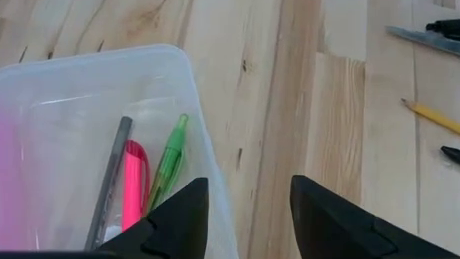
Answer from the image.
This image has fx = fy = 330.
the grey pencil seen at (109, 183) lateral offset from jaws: 8.8 cm to the left
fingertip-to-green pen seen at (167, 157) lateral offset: 4.8 cm to the left
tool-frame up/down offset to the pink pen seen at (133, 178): 4.4 cm down
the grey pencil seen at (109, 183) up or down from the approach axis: down
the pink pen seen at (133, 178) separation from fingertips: 12.5 cm
